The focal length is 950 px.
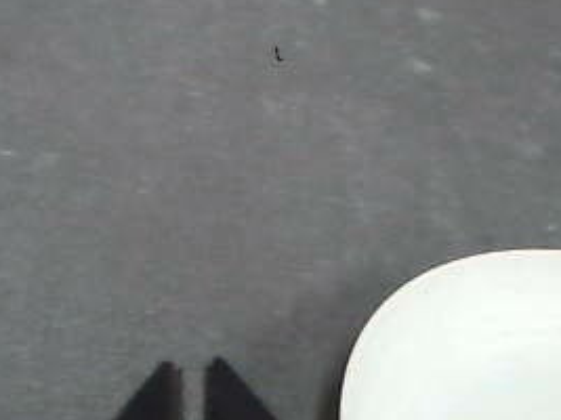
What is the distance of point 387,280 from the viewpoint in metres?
0.35

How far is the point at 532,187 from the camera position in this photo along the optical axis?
423 millimetres

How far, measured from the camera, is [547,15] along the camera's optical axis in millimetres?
595

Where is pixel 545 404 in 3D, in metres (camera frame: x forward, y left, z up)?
(0.315, -0.083, -0.061)

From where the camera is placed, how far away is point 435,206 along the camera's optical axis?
0.40 meters

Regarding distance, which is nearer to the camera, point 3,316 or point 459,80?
point 3,316

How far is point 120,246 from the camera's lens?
0.33 metres

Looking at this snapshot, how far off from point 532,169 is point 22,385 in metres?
0.26

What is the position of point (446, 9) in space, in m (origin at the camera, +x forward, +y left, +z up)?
(0.570, -0.098, 0.119)

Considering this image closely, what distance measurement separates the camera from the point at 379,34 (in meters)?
0.52

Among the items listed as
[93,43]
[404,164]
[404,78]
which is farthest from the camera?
[404,78]

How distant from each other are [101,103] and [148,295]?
0.12m

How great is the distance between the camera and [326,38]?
507 millimetres

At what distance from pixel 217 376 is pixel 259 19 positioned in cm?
40.6

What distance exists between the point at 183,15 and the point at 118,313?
0.765ft

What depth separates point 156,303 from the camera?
0.31 metres

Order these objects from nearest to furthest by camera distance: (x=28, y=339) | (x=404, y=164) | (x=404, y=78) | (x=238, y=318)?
(x=28, y=339), (x=238, y=318), (x=404, y=164), (x=404, y=78)

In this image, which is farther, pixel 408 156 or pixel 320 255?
pixel 408 156

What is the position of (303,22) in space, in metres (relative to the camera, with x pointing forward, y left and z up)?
(0.516, -0.013, 0.102)

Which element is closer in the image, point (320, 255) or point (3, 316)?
point (3, 316)

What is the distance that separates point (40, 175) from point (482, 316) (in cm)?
16.7

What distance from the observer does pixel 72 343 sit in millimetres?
289

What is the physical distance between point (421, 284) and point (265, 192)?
93mm
